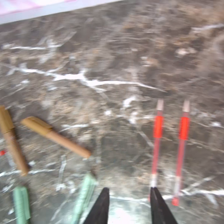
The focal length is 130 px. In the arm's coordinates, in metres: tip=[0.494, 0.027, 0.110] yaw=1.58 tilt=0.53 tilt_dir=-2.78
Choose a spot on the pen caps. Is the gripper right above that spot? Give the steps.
Pen caps: pixel (3, 118)
Where the gripper would land: (140, 149)
Gap right in the picture ≈ -0.253 m
Gap up in the picture ≈ 0.045 m
Picture right, in the arm's axes = (cos(yaw), sin(yaw)) = (cos(1.58), sin(1.58)) = (-0.009, 1.000)
Picture up, in the arm's axes = (-sin(yaw), cos(yaw)) = (-1.000, -0.009)
Move = gap right · picture right + gap up · picture up = -0.253 · (-0.009, 1.000) + 0.045 · (-1.000, -0.009) = (-0.043, -0.253) m
New position = tip + move = (0.494, 0.027) + (-0.043, -0.253) = (0.451, -0.226) m
Distance to move = √((-0.043)² + (-0.253)²) = 0.257 m
Lined up (within 0.02 m)? 0.257 ≥ 0.02, so no
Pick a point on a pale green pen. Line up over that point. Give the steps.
Pale green pen: pixel (86, 191)
Where the gripper would land: (140, 149)
Gap right in the picture ≈ -0.081 m
Gap up in the picture ≈ -0.058 m
Picture right, in the arm's axes = (cos(yaw), sin(yaw)) = (cos(1.58), sin(1.58)) = (-0.009, 1.000)
Picture up, in the arm's axes = (-sin(yaw), cos(yaw)) = (-1.000, -0.009)
Move = gap right · picture right + gap up · picture up = -0.081 · (-0.009, 1.000) + (-0.058) · (-1.000, -0.009) = (0.059, -0.080) m
New position = tip + move = (0.494, 0.027) + (0.059, -0.080) = (0.553, -0.053) m
Distance to move = √(0.059² + (-0.080)²) = 0.099 m
Lined up before the move (within 0.02 m)? 0.099 ≥ 0.02, so no
